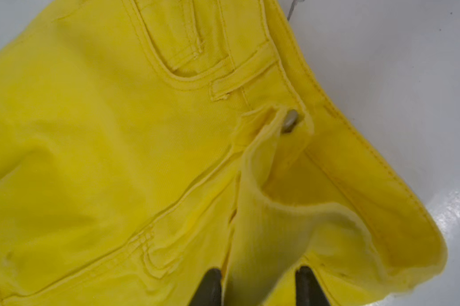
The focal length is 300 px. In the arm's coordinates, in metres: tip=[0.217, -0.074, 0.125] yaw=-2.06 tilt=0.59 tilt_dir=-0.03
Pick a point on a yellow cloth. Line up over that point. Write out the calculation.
Yellow cloth: at (111, 170)
Going straight down, the gripper lands at: (253, 281)
Offset right in the image ≈ -0.144 m
Offset up in the image ≈ 0.016 m
Image right, in the arm's axes = (cos(yaw), sin(yaw)) = (cos(-2.06), sin(-2.06)) = (-0.470, -0.883)
Image up, in the arm's axes = (-sin(yaw), cos(yaw)) = (0.883, -0.470)
Move = offset right × image right + offset up × image up = -0.144 × (-0.470, -0.883) + 0.016 × (0.883, -0.470) = (0.082, 0.120) m
Target = tip + move = (0.217, -0.074) + (0.082, 0.120) = (0.299, 0.046) m
Length of the move = √(0.082² + 0.120²) = 0.145 m
Already lined up (within 0.02 m)? 0.145 ≥ 0.02, so no
